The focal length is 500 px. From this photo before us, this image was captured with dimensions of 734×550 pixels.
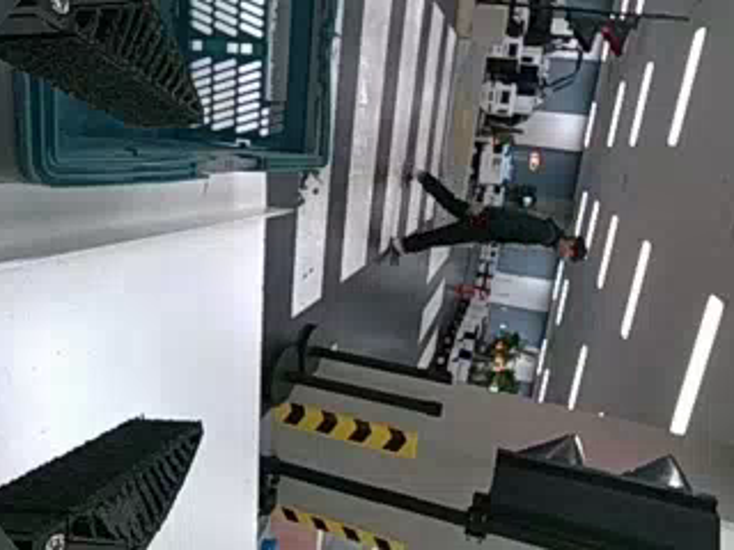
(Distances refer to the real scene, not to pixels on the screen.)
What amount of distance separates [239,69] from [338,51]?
2.422 m

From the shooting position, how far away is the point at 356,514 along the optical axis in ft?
8.917

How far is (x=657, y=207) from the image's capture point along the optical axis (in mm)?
5833

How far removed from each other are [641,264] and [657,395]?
1931 mm

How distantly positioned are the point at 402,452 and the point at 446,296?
7156 mm

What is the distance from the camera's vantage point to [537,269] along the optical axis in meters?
13.719

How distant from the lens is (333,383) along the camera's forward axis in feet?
8.604

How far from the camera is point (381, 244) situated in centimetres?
427.5

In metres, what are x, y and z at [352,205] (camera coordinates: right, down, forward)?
(-0.095, -0.471, 3.359)

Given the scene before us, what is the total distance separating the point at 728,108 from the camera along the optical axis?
417.9cm

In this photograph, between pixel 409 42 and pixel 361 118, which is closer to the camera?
pixel 361 118

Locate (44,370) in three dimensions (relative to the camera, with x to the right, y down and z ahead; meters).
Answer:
(-0.258, 0.077, 0.409)

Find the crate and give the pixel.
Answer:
[168, 166]

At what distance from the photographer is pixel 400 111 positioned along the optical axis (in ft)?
13.282

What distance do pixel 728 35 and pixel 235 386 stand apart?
576.3 cm

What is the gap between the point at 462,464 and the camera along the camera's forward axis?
97.32 inches

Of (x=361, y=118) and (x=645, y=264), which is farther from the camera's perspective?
(x=645, y=264)

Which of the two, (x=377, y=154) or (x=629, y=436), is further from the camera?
(x=377, y=154)
